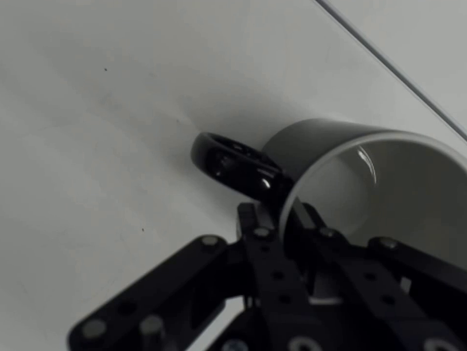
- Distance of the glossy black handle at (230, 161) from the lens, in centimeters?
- 14.9 cm
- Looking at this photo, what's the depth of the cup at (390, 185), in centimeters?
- 20.9 cm
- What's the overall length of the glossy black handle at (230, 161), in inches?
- 1.9 in
